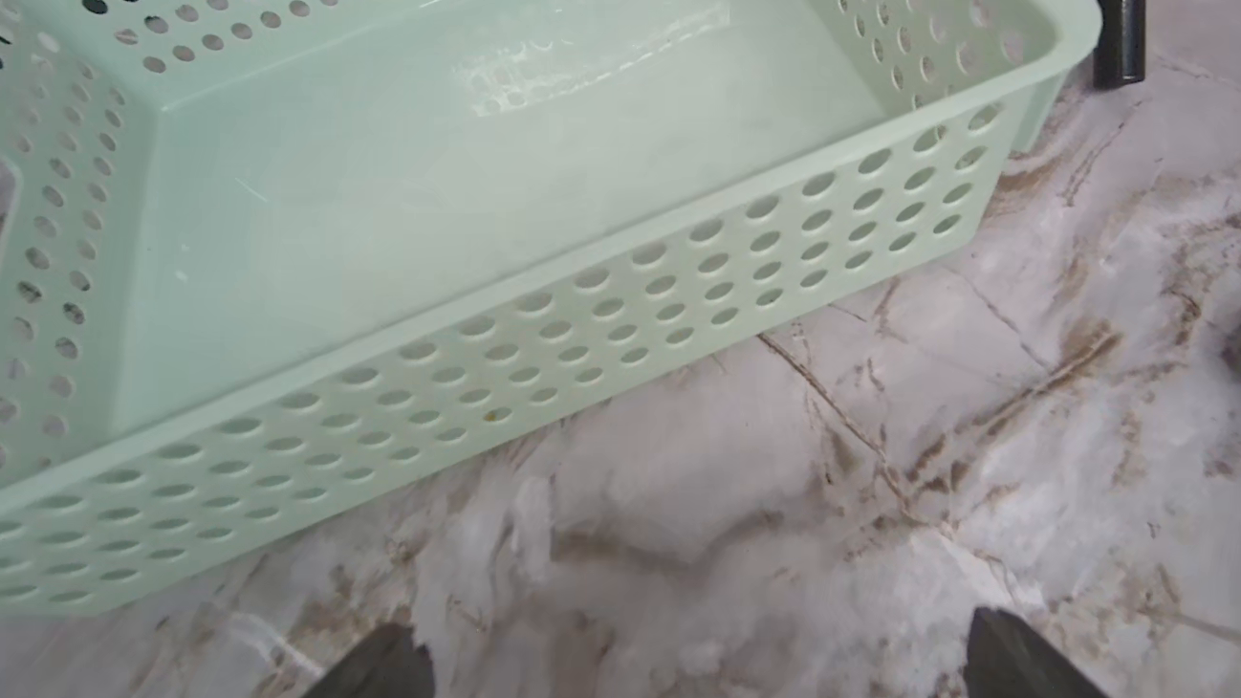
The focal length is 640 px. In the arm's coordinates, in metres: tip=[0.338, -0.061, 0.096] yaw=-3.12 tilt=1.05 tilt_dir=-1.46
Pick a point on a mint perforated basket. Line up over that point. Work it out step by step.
Mint perforated basket: pixel (1065, 37)
Going straight down, the gripper lands at: (748, 674)
Offset right in the picture ≈ 0.084 m
Offset up in the picture ≈ 0.113 m
Picture right, in the arm's axes = (cos(yaw), sin(yaw)) = (cos(-3.12), sin(-3.12)) = (-1.000, -0.022)
Picture up, in the arm's axes = (-sin(yaw), cos(yaw)) = (0.022, -1.000)
Move = offset right · picture right + offset up · picture up = 0.084 · (-1.000, -0.022) + 0.113 · (0.022, -1.000) = (-0.082, -0.115) m
Target = tip + move = (0.338, -0.061) + (-0.082, -0.115) = (0.256, -0.176) m
Length of the move = √((-0.082)² + (-0.115)²) = 0.141 m
Already lined up (within 0.02 m)? 0.141 ≥ 0.02, so no
